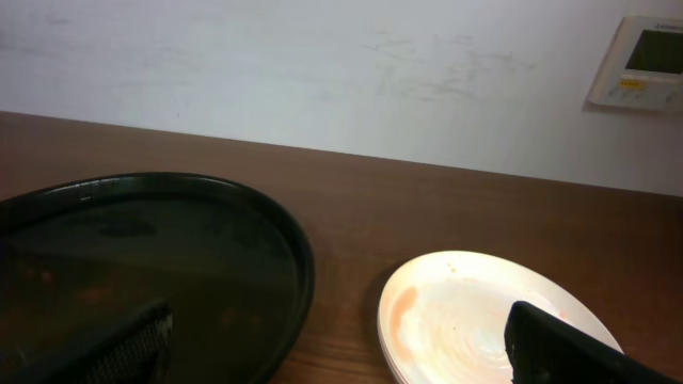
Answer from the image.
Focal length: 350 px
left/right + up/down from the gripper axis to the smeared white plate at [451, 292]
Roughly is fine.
To center the smeared white plate at [451, 292] on the tool axis, the gripper moves 4 in to the right and 6 in down.

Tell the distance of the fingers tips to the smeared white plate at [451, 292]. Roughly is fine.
The gap between the jaw tips and the smeared white plate at [451, 292] is about 11 in.

